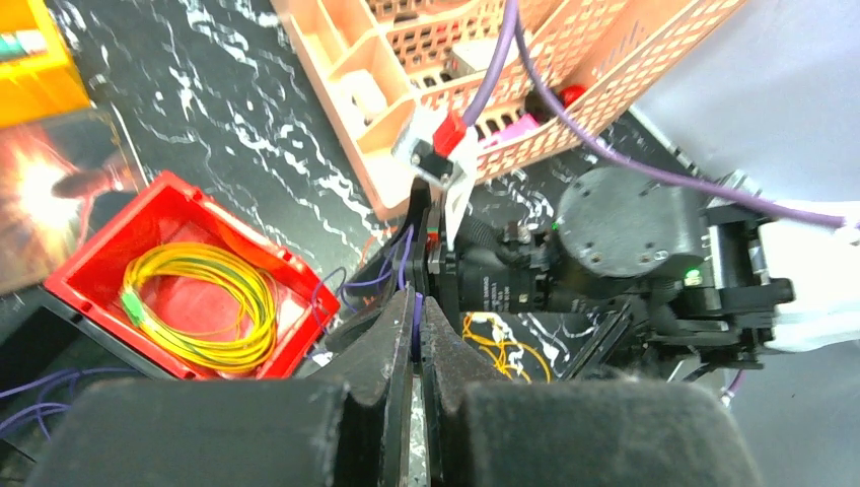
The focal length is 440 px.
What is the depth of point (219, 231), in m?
0.385
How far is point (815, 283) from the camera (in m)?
0.229
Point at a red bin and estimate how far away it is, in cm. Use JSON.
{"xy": [304, 335], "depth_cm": 38.1}
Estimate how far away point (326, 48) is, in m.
0.492
